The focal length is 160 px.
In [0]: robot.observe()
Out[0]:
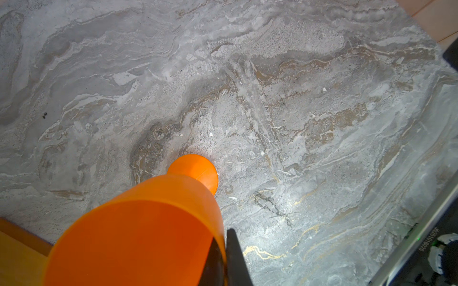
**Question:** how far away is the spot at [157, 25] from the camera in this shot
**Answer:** 0.258 meters

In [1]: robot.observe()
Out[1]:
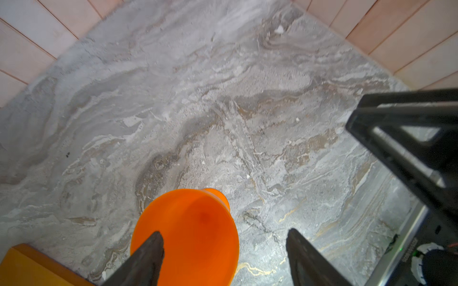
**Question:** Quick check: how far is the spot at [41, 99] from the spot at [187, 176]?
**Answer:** 0.332 meters

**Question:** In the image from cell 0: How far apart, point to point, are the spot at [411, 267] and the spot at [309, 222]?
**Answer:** 0.167 meters

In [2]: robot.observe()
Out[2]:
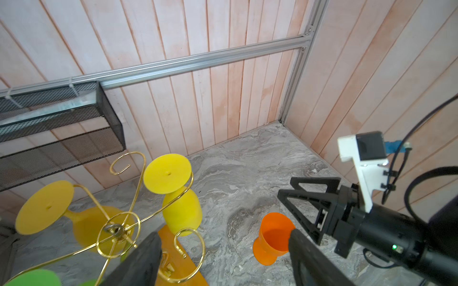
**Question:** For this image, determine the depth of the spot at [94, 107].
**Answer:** 0.321 meters

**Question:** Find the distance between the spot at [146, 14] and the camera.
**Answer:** 0.391 meters

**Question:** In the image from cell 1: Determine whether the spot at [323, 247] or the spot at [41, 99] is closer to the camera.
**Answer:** The spot at [323, 247]

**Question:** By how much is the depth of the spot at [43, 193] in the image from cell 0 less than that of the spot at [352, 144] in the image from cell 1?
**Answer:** 0.068 meters

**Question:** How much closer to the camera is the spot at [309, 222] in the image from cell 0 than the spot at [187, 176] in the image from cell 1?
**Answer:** 0.045 meters

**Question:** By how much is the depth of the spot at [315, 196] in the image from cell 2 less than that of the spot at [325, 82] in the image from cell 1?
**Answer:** 0.111 meters

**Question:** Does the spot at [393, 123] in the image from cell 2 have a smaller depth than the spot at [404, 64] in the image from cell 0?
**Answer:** No

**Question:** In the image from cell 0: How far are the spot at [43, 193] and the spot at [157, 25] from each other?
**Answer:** 0.297 meters

